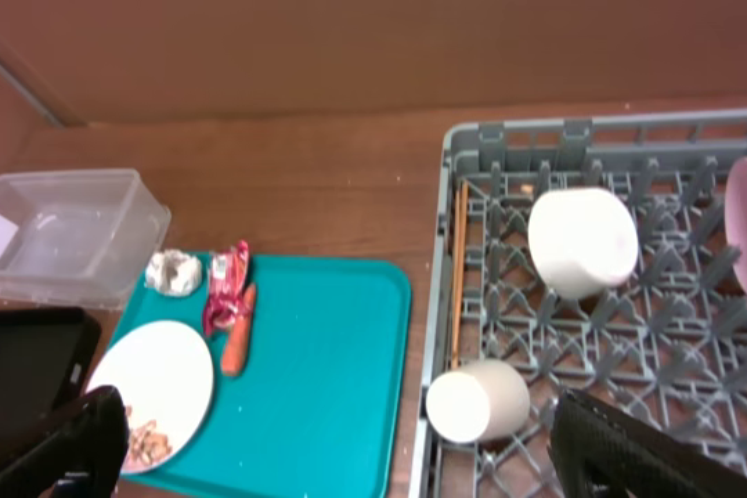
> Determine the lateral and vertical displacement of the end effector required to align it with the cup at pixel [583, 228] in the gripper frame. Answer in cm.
You'd move 23.1 cm to the right and 8.9 cm down.
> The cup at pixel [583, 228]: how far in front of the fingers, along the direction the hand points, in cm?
About 32.4 cm along the axis.
